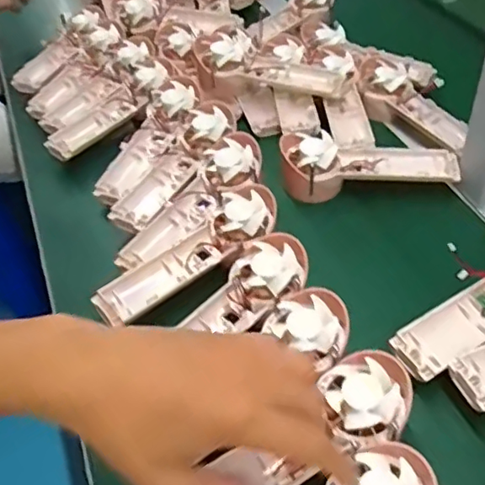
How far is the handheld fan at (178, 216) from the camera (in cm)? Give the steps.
Opposite edges: (115, 260), (260, 147)
True size ≈ 17.6 cm
Apparent size = √((260 - 115)² + (260 - 147)²) = 184 px
Focal length ≈ 570 px
Distance from the camera = focal length · true size / apparent size = 570 · 17.6 / 184 = 54.5 cm
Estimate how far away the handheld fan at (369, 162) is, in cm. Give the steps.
Opposite edges: (281, 169), (456, 158)
True size ≈ 17.8 cm
Apparent size = √((456 - 281)² + (169 - 158)²) = 175 px
Distance from the camera = focal length · true size / apparent size = 570 · 17.8 / 175 = 58.0 cm
